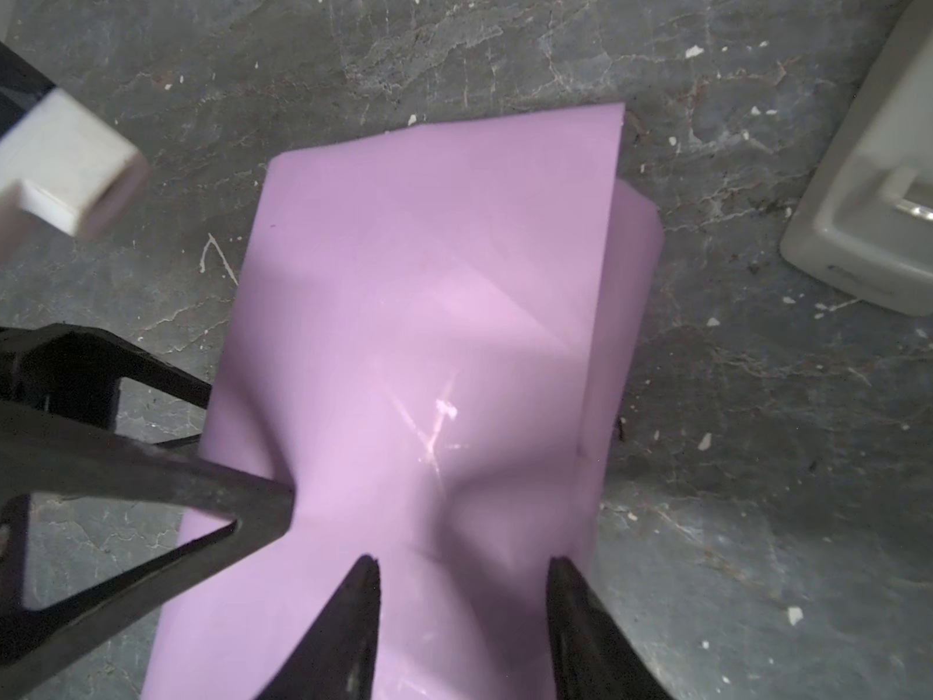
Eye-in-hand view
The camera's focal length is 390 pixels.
wrist camera vertical offset from the tool axis to the tape dispenser located at 928,200 up: 0.074m
Quick one: lateral offset from the jaws to the paper located at 413,290? left: 0.014m
how far up or down should you move the gripper, in its own frame, to line up on the paper located at 413,290? up: 0.051m
Is the tape dispenser located at 928,200 sitting left or right of the fingertips? right
gripper pushed 0.021m where it points... still short of the tape dispenser located at 928,200? Return a boolean. true
How far does the arm still need to advance before the fingertips are even with the paper located at 413,290? ~0.047m
